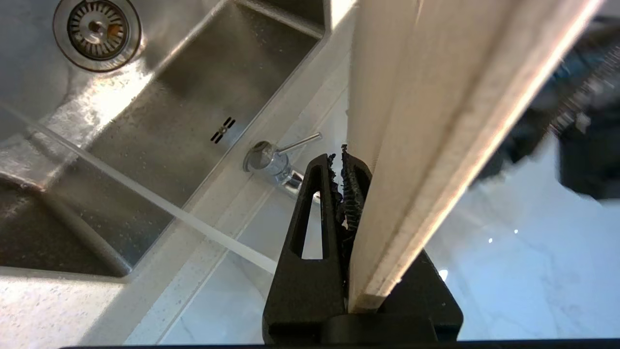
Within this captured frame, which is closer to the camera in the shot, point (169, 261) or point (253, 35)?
point (169, 261)

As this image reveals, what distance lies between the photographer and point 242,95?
52.9 cm

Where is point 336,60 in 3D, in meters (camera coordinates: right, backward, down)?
(0.052, -0.619, -0.226)

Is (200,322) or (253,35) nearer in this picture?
(200,322)

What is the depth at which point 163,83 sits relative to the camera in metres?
0.54

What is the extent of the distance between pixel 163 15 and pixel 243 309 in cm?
49.3

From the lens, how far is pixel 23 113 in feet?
1.35

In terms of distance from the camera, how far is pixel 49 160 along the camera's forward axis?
46.6 centimetres

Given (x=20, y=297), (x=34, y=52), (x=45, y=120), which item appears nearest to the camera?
(x=20, y=297)

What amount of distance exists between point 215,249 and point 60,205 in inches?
9.42

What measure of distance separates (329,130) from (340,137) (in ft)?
0.09

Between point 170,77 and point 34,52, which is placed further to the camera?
point 170,77

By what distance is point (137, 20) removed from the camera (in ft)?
1.56

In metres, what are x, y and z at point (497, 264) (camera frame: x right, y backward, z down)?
(0.301, -0.496, 0.145)

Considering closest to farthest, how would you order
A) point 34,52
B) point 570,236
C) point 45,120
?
point 34,52, point 45,120, point 570,236

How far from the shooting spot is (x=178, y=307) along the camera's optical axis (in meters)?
0.50

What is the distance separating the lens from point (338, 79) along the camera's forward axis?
24.88 inches

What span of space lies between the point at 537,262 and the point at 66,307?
64.8 centimetres

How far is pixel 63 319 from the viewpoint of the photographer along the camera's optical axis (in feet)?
1.13

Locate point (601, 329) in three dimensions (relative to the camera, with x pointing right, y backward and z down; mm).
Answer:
(426, -449, 226)

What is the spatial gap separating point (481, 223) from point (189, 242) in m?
0.48

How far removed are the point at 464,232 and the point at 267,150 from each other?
1.158ft

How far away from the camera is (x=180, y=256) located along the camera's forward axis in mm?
495
